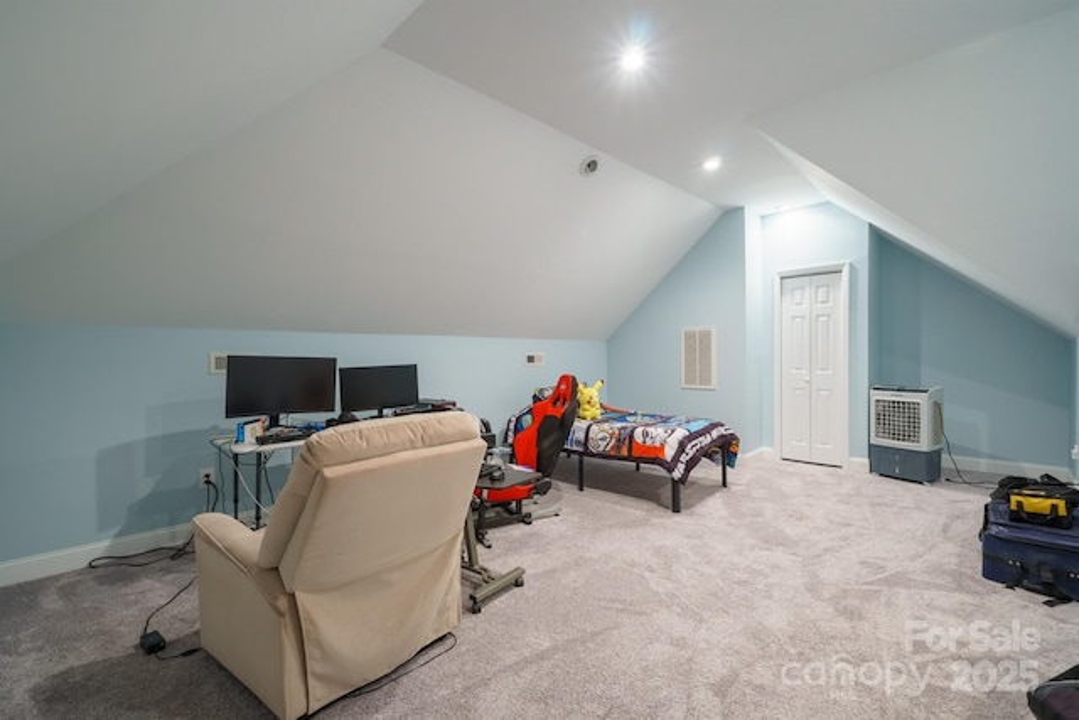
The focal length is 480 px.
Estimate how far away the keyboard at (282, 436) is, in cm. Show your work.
Edges: (256, 438), (316, 431)
True size ≈ 38.1 cm
Apparent size = √((316 − 256)² + (438 − 431)²) = 60 px
Depth = focal length × true size / apparent size = 480 × 38.1 / 60 = 304.8 cm
